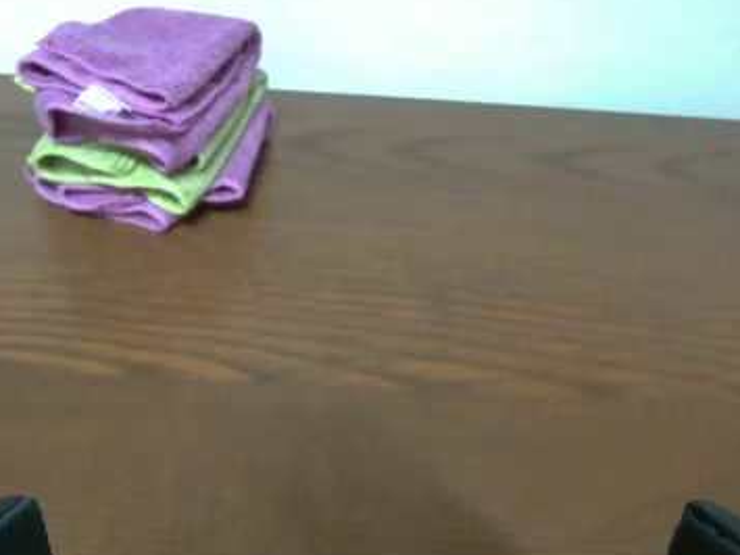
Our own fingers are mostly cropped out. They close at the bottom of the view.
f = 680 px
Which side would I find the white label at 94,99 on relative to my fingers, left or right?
Going by the photo, left.
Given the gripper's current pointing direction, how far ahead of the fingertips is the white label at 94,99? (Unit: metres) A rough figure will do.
Something like 0.30 m.
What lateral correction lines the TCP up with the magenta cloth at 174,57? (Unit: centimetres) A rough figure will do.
Should be 11 cm to the left.
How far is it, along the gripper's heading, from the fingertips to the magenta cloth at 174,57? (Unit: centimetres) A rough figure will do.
Close to 35 cm.
